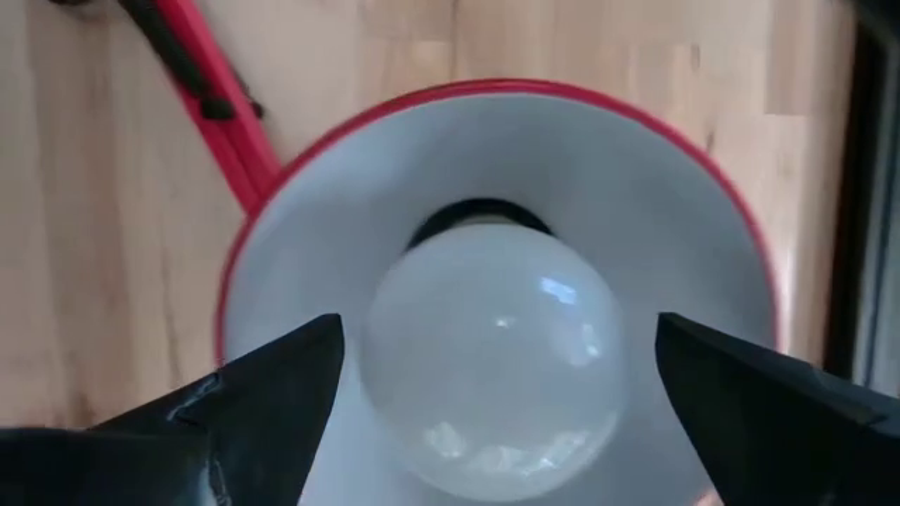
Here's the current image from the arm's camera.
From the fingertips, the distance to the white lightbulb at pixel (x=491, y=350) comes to 2.0 centimeters.
